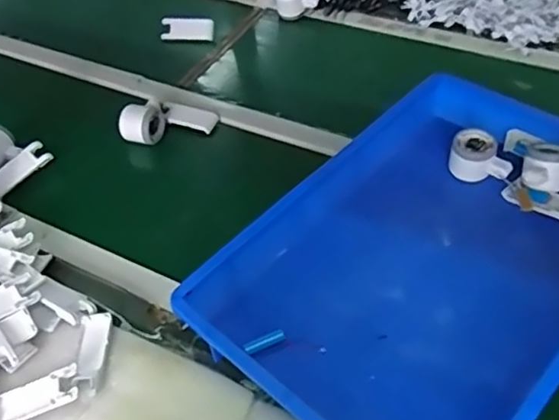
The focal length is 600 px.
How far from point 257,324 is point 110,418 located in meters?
0.189

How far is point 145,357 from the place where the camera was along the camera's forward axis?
679 mm

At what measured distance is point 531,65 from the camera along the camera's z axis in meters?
1.012

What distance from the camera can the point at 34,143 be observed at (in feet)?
2.979

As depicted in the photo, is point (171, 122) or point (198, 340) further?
point (171, 122)

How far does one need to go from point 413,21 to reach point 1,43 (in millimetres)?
809

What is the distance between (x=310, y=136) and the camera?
0.959 m

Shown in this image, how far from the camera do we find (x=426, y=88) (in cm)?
87.9

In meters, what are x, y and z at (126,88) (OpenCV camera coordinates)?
(-0.271, -0.213, 1.052)

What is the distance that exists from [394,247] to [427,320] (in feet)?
0.346

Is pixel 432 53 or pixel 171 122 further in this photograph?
pixel 432 53

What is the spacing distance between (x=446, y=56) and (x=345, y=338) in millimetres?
615

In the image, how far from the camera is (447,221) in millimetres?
789

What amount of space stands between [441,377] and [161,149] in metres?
0.569

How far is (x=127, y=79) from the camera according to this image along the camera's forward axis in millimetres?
1072

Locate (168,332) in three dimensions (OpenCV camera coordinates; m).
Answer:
(-0.134, 0.147, 0.710)

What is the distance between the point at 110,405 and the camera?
0.639 metres

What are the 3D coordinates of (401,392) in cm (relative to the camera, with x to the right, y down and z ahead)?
(13.0, 19.6, 63.7)

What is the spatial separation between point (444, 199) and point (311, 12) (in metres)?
0.535

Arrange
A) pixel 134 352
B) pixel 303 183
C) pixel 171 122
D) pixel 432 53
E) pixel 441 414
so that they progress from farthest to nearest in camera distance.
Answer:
pixel 432 53 > pixel 171 122 > pixel 303 183 > pixel 134 352 > pixel 441 414

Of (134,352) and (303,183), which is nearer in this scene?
(134,352)

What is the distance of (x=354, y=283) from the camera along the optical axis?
0.724 meters

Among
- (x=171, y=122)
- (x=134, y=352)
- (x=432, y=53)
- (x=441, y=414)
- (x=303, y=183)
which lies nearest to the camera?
(x=441, y=414)
